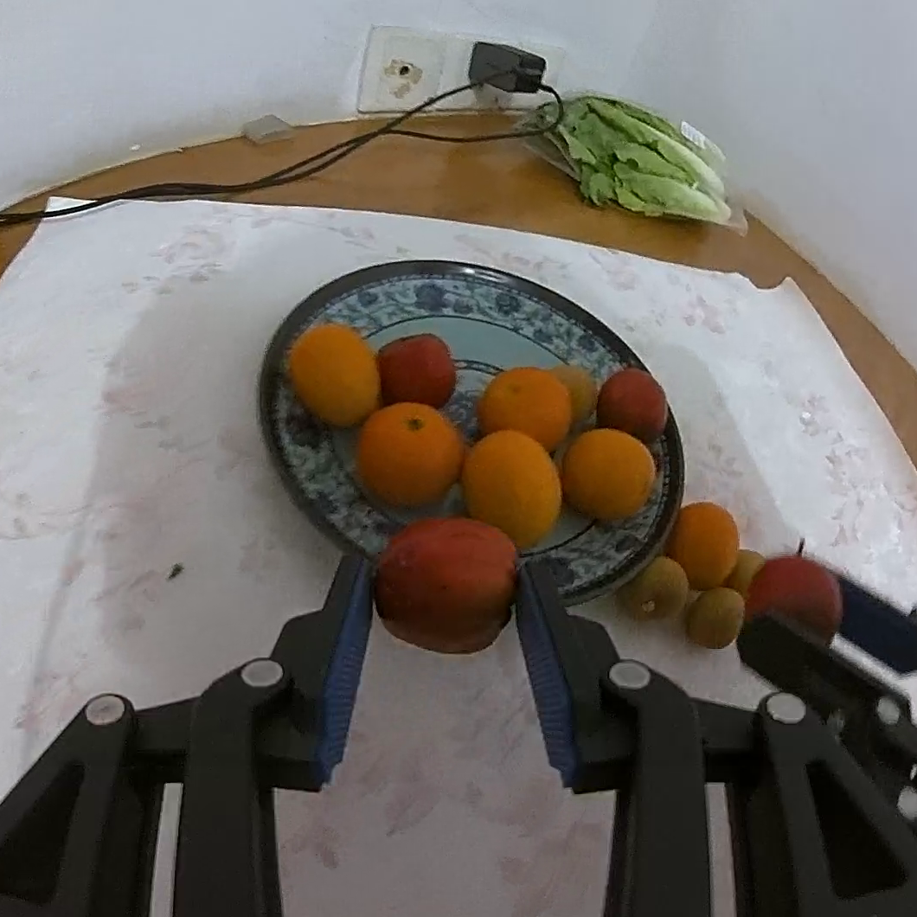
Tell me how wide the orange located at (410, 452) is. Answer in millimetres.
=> 34 millimetres
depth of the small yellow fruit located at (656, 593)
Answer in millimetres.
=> 171 millimetres
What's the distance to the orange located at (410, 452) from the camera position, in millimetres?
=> 167 millimetres
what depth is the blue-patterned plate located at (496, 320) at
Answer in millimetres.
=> 258 millimetres
